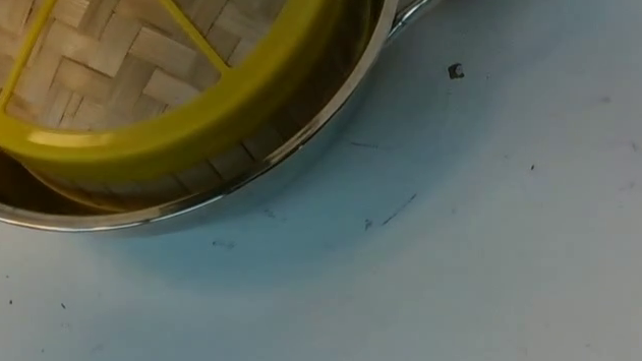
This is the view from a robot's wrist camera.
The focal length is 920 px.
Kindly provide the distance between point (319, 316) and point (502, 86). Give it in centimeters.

around 15.2 cm

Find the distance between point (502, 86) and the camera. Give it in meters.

around 0.479 m

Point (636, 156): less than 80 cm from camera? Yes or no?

yes

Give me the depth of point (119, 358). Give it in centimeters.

around 45.8 cm

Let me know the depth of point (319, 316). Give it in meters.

around 0.444 m

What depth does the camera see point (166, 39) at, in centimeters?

around 41.7 cm

